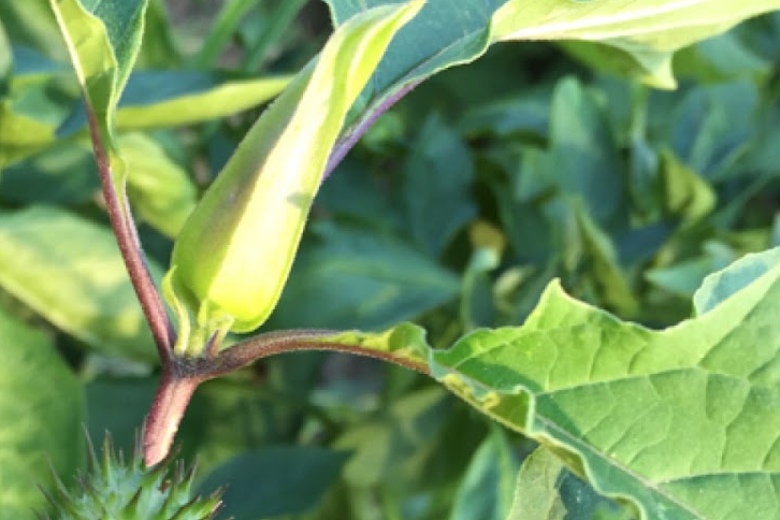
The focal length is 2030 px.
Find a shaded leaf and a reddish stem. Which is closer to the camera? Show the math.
Shaded leaf: at (14, 421), depth ≈ 51.8 cm
Reddish stem: at (130, 245), depth ≈ 36.8 cm
Depths: 36.8 < 51.8
Answer: reddish stem
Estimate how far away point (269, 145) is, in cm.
34.0
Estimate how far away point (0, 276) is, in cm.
54.9
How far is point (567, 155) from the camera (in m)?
0.643
